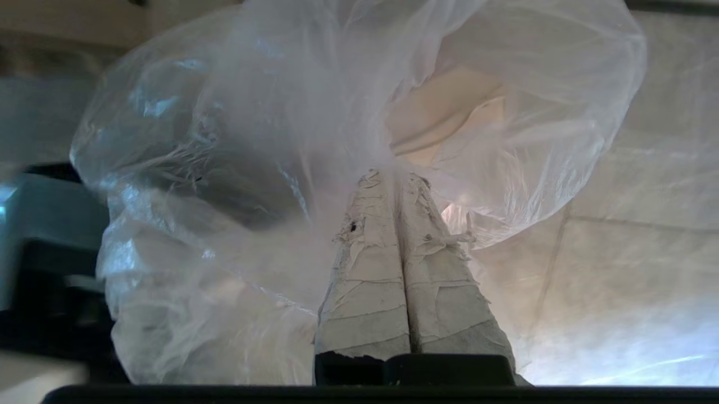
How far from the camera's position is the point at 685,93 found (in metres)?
0.62

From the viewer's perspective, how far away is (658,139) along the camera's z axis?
2.131 ft

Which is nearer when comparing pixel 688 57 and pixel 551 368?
pixel 688 57

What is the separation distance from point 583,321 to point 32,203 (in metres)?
1.00

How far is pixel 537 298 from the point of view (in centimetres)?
77.0

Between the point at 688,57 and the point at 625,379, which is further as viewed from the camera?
the point at 625,379

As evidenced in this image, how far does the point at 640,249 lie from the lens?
2.354 ft

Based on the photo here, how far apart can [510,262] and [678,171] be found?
34.7 cm

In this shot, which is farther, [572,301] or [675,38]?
[572,301]

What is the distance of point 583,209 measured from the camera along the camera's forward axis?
0.70 metres

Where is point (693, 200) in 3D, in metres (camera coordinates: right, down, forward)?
(0.639, -0.010, 0.681)

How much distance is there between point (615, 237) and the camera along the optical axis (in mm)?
713

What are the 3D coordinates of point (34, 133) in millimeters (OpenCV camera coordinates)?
(-653, -145, 723)

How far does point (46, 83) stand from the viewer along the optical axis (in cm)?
69.1

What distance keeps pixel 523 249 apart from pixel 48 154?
99.1 cm

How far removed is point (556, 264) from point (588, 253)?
0.07 m

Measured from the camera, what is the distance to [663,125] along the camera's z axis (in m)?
0.64
